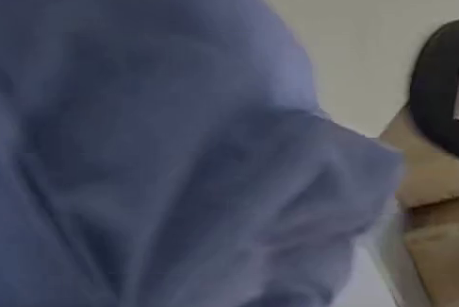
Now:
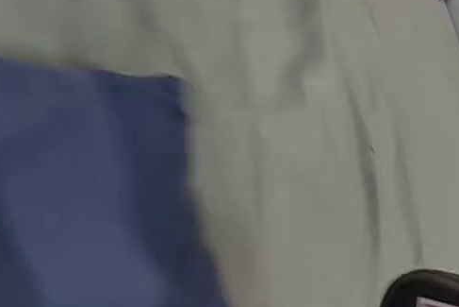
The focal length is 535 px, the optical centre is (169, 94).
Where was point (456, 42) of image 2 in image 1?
out of view
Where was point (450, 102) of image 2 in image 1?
out of view
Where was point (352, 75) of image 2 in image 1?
out of view
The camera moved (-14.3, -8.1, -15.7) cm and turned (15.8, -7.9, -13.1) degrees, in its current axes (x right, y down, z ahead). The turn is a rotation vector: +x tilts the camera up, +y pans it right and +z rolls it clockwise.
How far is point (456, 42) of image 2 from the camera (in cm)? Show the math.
In image 1: out of view, so can't triangulate
Depth ≈ 68.9 cm
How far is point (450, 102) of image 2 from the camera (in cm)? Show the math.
In image 1: out of view, so can't triangulate
Depth ≈ 57.7 cm
